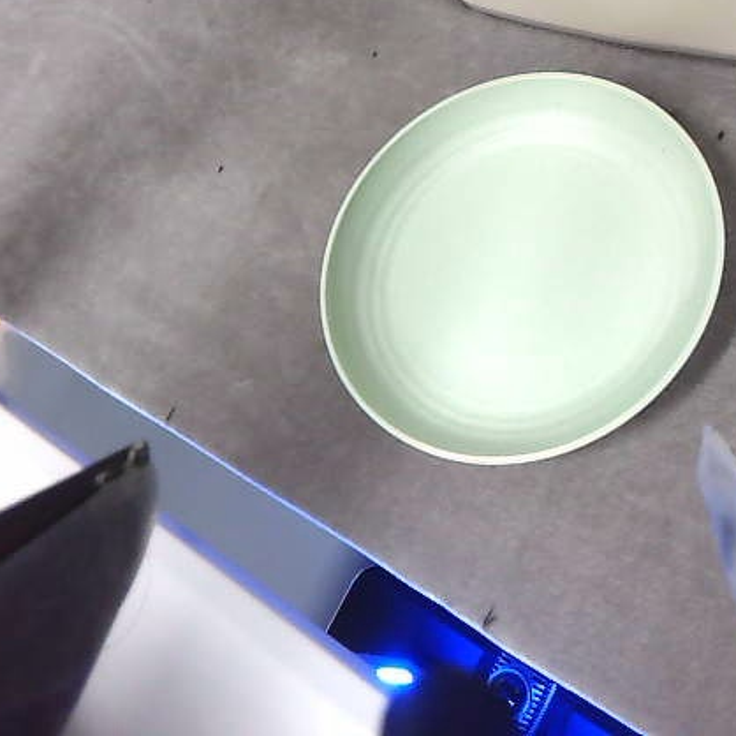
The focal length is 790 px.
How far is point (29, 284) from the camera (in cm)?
54.0
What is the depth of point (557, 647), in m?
0.337
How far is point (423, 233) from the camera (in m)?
0.424
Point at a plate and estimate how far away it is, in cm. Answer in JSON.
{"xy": [529, 268], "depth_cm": 39.6}
